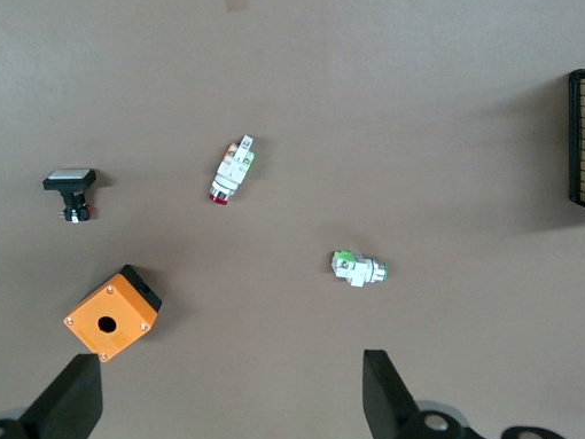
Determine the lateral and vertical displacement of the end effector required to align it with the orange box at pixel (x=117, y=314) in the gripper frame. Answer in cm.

15.6 cm left, 10.5 cm down

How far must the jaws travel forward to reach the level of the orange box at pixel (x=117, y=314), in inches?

13.1 in

